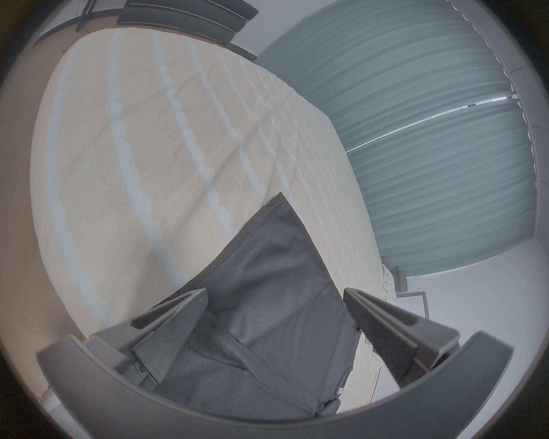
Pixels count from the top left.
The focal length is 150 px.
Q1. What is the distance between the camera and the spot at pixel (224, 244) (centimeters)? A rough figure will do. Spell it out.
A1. Sixteen centimetres

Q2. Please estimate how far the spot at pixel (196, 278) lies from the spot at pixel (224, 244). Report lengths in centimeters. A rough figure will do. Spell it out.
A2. Five centimetres

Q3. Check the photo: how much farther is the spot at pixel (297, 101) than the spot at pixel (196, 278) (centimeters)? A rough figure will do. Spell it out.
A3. Forty centimetres

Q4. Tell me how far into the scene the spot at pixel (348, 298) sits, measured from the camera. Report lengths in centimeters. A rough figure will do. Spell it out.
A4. Eight centimetres

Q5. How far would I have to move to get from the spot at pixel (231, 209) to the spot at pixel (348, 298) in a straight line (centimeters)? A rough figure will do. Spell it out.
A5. Fifteen centimetres

